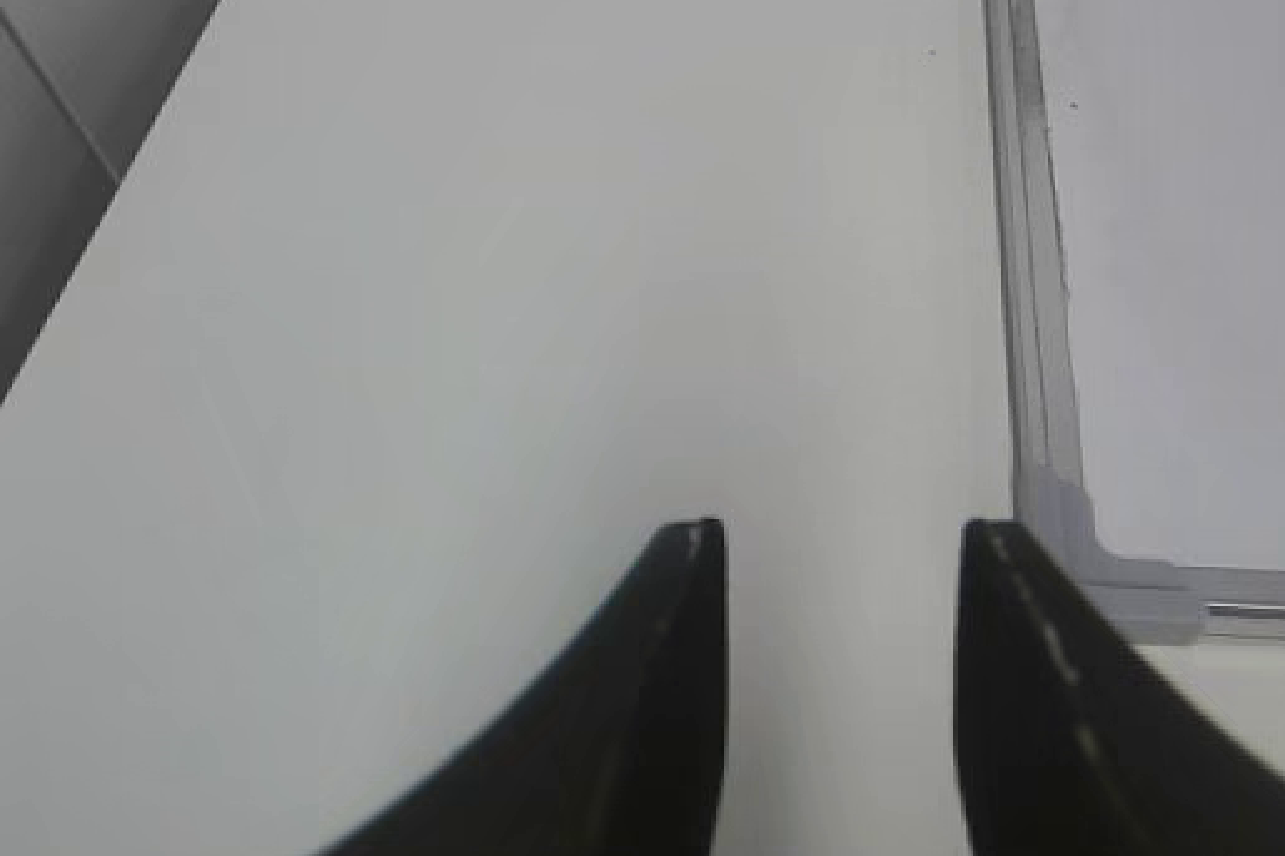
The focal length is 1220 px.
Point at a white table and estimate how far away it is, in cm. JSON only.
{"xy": [550, 178], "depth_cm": 45.6}
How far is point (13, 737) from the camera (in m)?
0.33
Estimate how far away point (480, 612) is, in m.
0.35
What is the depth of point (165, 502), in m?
0.37
